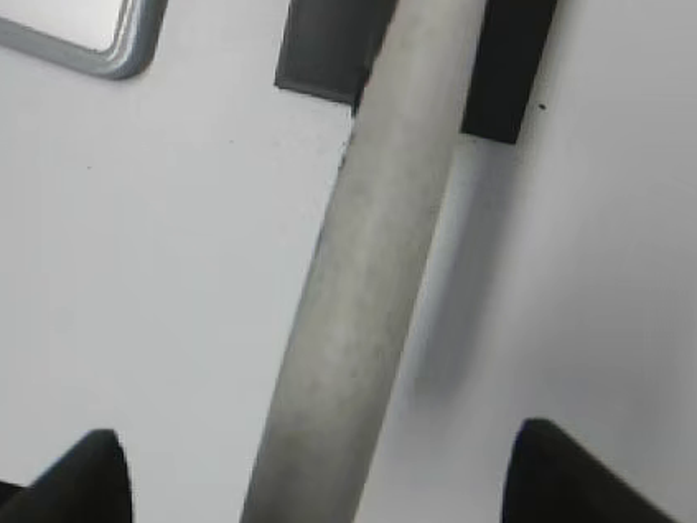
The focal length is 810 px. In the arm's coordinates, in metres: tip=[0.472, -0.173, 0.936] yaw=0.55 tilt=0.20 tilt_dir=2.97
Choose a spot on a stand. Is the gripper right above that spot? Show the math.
Stand: pixel (341, 20)
Going straight down, the gripper lands at: (323, 478)
Gap right in the image: about -0.014 m (as if seen from straight overhead; perspective puts the point's pixel right of the landing spot)
Gap up in the image: about 0.074 m
Image right, in the arm's axes = (cos(yaw), sin(yaw)) = (cos(0.55), sin(0.55)) = (0.853, 0.523)
Image up, in the arm's axes = (-sin(yaw), cos(yaw)) = (-0.523, 0.853)
Move = gap right * image right + gap up * image up = -0.014 * (0.853, 0.523) + 0.074 * (-0.523, 0.853) = (-0.051, 0.056) m
New position = tip + move = (0.472, -0.173) + (-0.051, 0.056) = (0.421, -0.117) m
Length of the move = sqrt((-0.051)^2 + 0.056^2) = 0.076 m
Lined up (within 0.02 m)? 0.076 >= 0.02, so no
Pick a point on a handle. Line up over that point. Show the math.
Handle: pixel (351, 309)
Going straight down, the gripper lands at: (323, 478)
Gap right in the image: about 0.004 m
Gap up in the image: about 0.026 m
Image right, in the arm's axes = (cos(yaw), sin(yaw)) = (cos(0.55), sin(0.55)) = (0.853, 0.523)
Image up, in the arm's axes = (-sin(yaw), cos(yaw)) = (-0.523, 0.853)
Move = gap right * image right + gap up * image up = 0.004 * (0.853, 0.523) + 0.026 * (-0.523, 0.853) = (-0.010, 0.024) m
New position = tip + move = (0.472, -0.173) + (-0.010, 0.024) = (0.462, -0.149) m
Length of the move = sqrt((-0.010)^2 + 0.024^2) = 0.026 m
Lined up before the move (within 0.02 m)? 0.026 >= 0.02, so no
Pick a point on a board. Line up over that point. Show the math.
Board: pixel (109, 47)
Going straight down, the gripper lands at: (323, 478)
Gap right in the image: about -0.086 m
Gap up in the image: about 0.067 m
Image right, in the arm's axes = (cos(yaw), sin(yaw)) = (cos(0.55), sin(0.55)) = (0.853, 0.523)
Image up, in the arm's axes = (-sin(yaw), cos(yaw)) = (-0.523, 0.853)
Move = gap right * image right + gap up * image up = -0.086 * (0.853, 0.523) + 0.067 * (-0.523, 0.853) = (-0.108, 0.012) m
New position = tip + move = (0.472, -0.173) + (-0.108, 0.012) = (0.364, -0.161) m
Length of the move = sqrt((-0.108)^2 + 0.012^2) = 0.109 m
Lined up before the move (within 0.02 m)? 0.109 >= 0.02, so no
